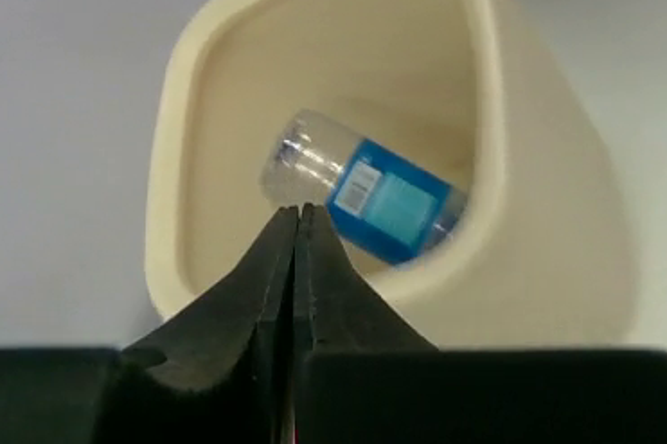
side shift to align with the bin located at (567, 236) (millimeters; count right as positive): 115
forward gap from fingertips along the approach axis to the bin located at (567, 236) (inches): 4
